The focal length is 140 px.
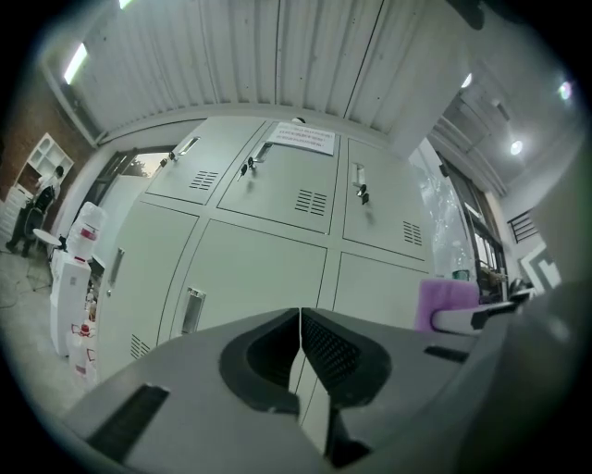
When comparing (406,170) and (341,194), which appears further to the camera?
(406,170)

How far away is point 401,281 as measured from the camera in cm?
26.9

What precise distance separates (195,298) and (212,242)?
0.116 metres

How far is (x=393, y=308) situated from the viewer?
24.6 cm

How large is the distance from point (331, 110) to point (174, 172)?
1.529 metres

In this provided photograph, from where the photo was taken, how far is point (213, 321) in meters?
0.208

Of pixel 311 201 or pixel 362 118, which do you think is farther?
pixel 362 118

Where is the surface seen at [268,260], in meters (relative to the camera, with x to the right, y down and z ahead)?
(-0.055, 0.044, 0.261)

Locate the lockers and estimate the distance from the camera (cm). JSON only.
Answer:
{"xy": [269, 269], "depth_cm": 25.5}

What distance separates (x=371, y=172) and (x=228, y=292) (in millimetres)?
495

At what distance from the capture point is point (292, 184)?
0.333 m

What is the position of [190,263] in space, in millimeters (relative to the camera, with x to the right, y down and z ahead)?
(-218, 52, 240)

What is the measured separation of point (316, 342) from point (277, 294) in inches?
6.61

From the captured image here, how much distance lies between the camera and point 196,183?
1.018 feet

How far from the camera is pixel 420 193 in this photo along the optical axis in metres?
0.390

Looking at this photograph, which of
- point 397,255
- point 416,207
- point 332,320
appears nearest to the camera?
point 332,320

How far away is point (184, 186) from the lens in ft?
0.998

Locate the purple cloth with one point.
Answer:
(447, 300)

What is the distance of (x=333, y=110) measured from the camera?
43.47 inches
